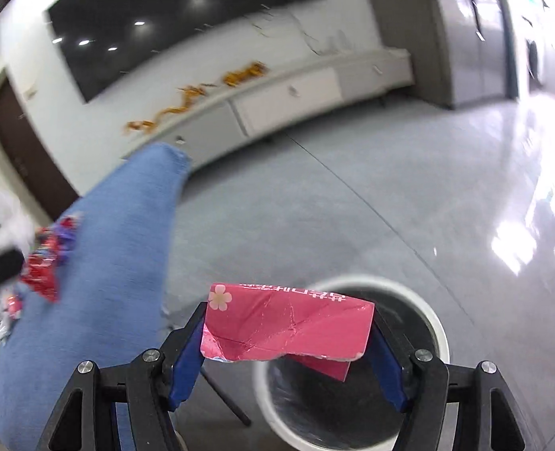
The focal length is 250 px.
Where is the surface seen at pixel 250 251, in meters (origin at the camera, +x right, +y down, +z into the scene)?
(-0.091, 0.089, 0.838)

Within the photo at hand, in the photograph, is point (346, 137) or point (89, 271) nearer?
point (89, 271)

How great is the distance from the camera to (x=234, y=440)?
402 mm

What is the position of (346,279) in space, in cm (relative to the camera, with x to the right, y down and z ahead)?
(10.0, 7.7, 33.8)

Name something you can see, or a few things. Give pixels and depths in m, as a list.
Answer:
- round bin (430, 317): 0.254 m
- creased pink foil wrapper (288, 327): 0.087 m
- glossy floor (370, 189): 0.861 m

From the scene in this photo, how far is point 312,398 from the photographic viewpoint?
0.36 metres

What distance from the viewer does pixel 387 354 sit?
0.07 metres

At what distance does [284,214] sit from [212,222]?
0.33 metres

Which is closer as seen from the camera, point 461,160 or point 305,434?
point 305,434

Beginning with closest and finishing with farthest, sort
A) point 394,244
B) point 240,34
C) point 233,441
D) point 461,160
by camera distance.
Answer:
point 233,441 < point 394,244 < point 461,160 < point 240,34

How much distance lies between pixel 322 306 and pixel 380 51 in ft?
5.35

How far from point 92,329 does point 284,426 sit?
0.752 ft

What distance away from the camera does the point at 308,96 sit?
1.21m

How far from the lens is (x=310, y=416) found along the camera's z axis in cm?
29.1

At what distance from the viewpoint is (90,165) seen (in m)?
1.25

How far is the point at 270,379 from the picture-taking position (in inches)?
11.00

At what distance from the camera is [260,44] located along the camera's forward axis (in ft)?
3.89

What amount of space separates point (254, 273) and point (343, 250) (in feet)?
0.93
